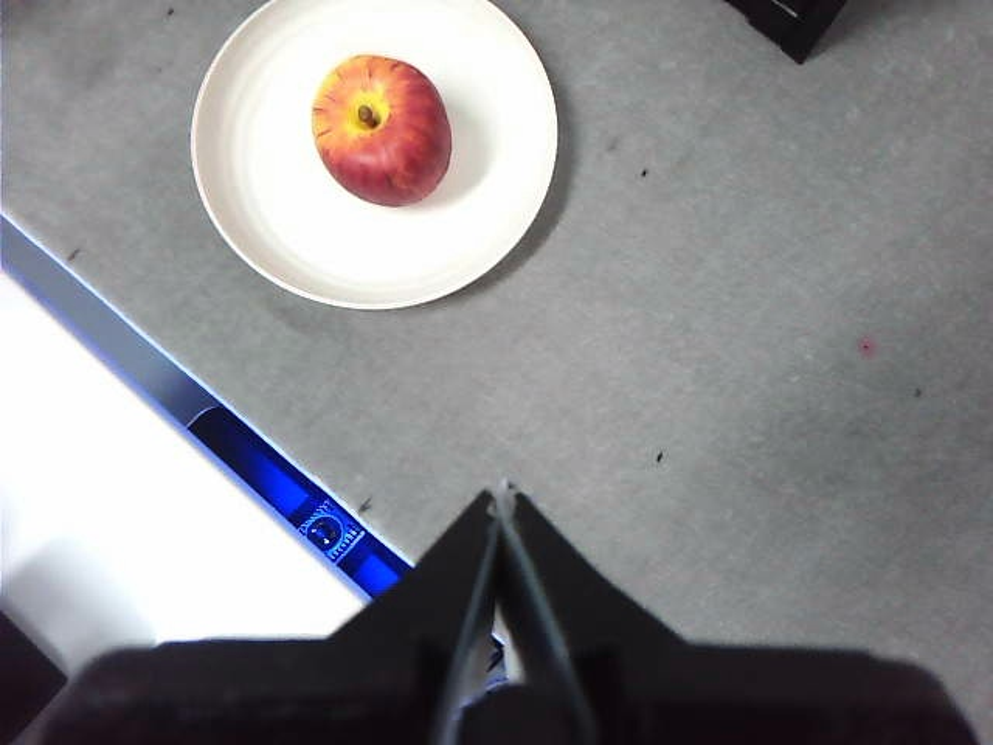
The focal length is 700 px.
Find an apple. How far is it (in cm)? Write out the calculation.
Position in the image: (384, 126)
Opposite edges: (312, 130), (450, 130)
Size in the image = 450 − 312 = 138 px
Actual size ≈ 6.9 cm
Depth = focal length × actual size / size in the image = 700 × 6.9 / 138 = 35.0 cm
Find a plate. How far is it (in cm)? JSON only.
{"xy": [480, 204], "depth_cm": 39.9}
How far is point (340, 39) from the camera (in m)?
0.417
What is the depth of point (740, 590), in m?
0.372
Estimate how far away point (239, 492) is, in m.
0.374
